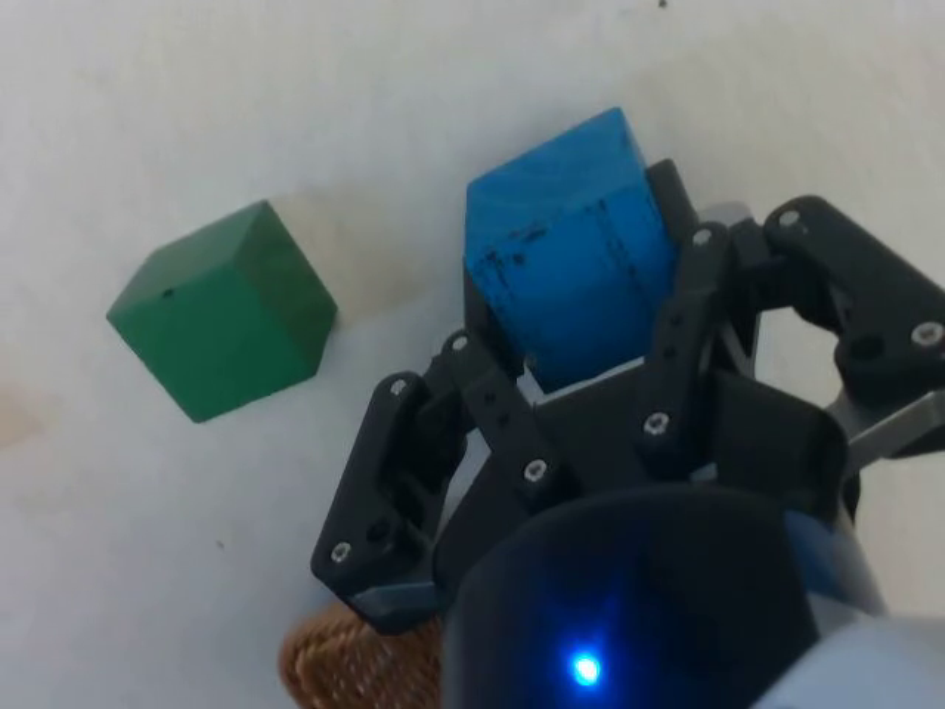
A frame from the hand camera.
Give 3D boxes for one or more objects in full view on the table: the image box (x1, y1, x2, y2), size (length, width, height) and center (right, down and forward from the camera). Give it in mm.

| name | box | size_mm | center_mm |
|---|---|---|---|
| green cube | [108, 202, 337, 421] | [50, 50, 51] | [-84, -18, 316] |

